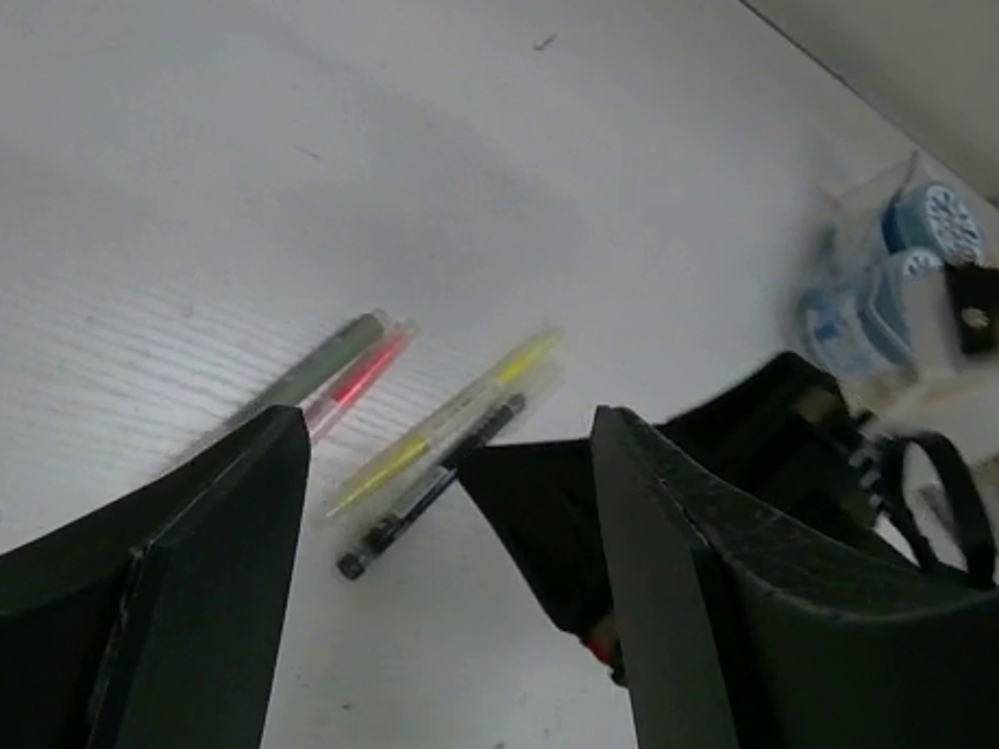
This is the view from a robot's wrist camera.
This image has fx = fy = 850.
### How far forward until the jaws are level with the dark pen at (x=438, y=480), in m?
0.089

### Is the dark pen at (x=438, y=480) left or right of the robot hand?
left

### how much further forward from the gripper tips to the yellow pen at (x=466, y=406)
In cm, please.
12.5

